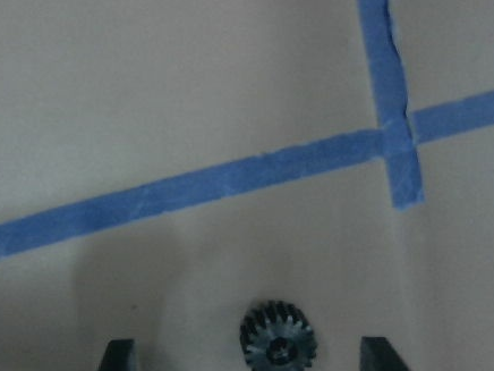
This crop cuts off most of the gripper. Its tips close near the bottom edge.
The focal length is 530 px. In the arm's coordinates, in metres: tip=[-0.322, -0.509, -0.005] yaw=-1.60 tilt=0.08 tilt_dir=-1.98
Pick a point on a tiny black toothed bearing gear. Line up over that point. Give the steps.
Tiny black toothed bearing gear: at (277, 335)
Where the gripper would land: (246, 362)
Error right in the picture ≈ 0.008 m
Error up in the picture ≈ 0.010 m
Picture right, in the arm's axes = (cos(yaw), sin(yaw)) = (cos(-1.60), sin(-1.60)) = (-0.029, -1.000)
Picture up, in the arm's axes = (-sin(yaw), cos(yaw)) = (1.000, -0.029)
Move = error right × picture right + error up × picture up = 0.008 × (-0.029, -1.000) + 0.010 × (1.000, -0.029) = (0.010, -0.008) m
Target = tip + move = (-0.322, -0.509) + (0.010, -0.008) = (-0.312, -0.517) m
Distance to move = √(0.010² + (-0.008)²) = 0.013 m
Already lined up (within 0.02 m)? 0.013 < 0.02, so yes
